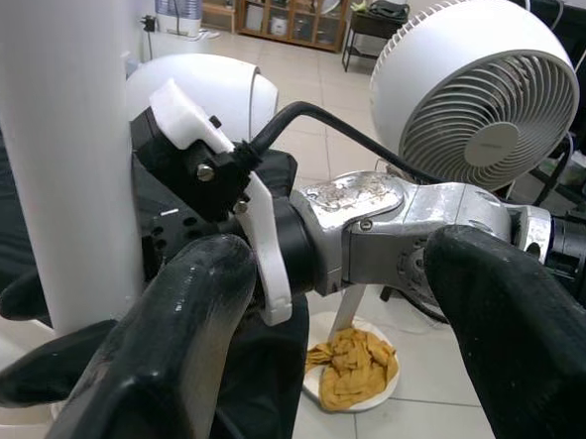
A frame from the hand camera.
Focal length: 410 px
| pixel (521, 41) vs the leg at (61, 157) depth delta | 28.2 cm |
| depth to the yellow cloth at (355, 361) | 94.4 cm |
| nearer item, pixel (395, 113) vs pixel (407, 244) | pixel (407, 244) |
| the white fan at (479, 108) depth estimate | 46.4 cm |
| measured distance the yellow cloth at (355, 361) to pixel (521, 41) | 75.7 cm |
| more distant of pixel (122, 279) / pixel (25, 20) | pixel (122, 279) |
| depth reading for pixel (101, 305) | 17.1 cm |
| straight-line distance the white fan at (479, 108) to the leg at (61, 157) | 46.1 cm |
